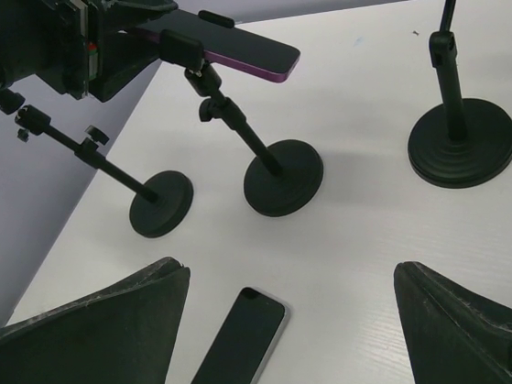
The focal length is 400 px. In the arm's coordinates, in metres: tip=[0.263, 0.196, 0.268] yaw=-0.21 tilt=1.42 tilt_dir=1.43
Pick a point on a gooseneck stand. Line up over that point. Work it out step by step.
Gooseneck stand: at (462, 137)
Going straight down, the gripper lands at: (419, 372)
Offset right in the image ≈ 0.086 m
Offset up in the image ≈ 0.230 m
Image right, in the arm's axes = (cos(yaw), sin(yaw)) = (cos(-0.21), sin(-0.21)) = (0.978, -0.208)
Image up, in the arm's axes = (-sin(yaw), cos(yaw)) = (0.208, 0.978)
Move = offset right · image right + offset up · image up = 0.086 · (0.978, -0.208) + 0.230 · (0.208, 0.978) = (0.132, 0.207) m
Target = tip + move = (0.263, 0.196) + (0.132, 0.207) = (0.395, 0.403) m
Distance to move = √(0.132² + 0.207²) = 0.246 m
Lined up before the move (within 0.02 m)? 0.246 ≥ 0.02, so no
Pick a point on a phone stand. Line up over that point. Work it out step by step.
Phone stand: at (284, 174)
Going straight down, the gripper lands at: (419, 372)
Offset right in the image ≈ -0.131 m
Offset up in the image ≈ 0.249 m
Image right, in the arm's axes = (cos(yaw), sin(yaw)) = (cos(-0.21), sin(-0.21)) = (0.978, -0.208)
Image up, in the arm's axes = (-sin(yaw), cos(yaw)) = (0.208, 0.978)
Move = offset right · image right + offset up · image up = -0.131 · (0.978, -0.208) + 0.249 · (0.208, 0.978) = (-0.076, 0.271) m
Target = tip + move = (0.263, 0.196) + (-0.076, 0.271) = (0.187, 0.467) m
Distance to move = √((-0.076)² + 0.271²) = 0.281 m
Lined up before the move (within 0.02 m)? 0.281 ≥ 0.02, so no
